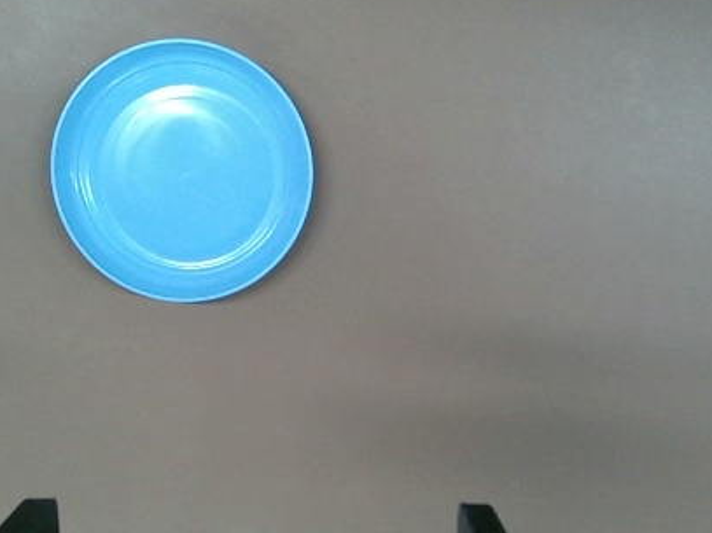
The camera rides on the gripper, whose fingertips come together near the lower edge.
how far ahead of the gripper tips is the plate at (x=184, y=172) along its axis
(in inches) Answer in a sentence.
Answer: For the fingertips to be even with the plate at (x=184, y=172), the arm must advance 15.0 inches.
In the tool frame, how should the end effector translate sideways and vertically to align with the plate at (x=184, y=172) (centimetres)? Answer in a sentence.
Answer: It's 8.3 centimetres to the left and 9.3 centimetres up in the gripper's frame.
